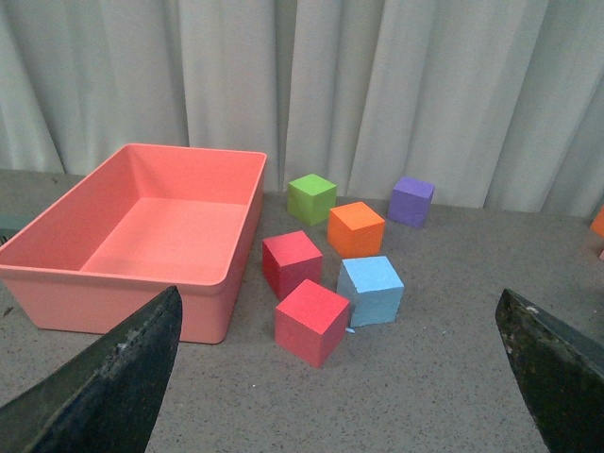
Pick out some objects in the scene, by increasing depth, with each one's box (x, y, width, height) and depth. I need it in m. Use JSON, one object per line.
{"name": "red cube", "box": [275, 279, 74, 89], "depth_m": 0.390}
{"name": "light blue cube", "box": [336, 256, 68, 71], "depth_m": 0.431}
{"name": "red cube", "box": [262, 230, 61, 70], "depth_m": 0.471}
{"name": "orange cube", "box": [327, 202, 58, 57], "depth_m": 0.534}
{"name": "green cube", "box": [288, 174, 49, 52], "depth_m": 0.615}
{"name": "pink plastic bin", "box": [0, 144, 266, 200], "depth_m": 0.634}
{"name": "purple cube", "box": [387, 176, 48, 51], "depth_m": 0.637}
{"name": "orange cube", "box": [590, 206, 14, 31], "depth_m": 0.679}

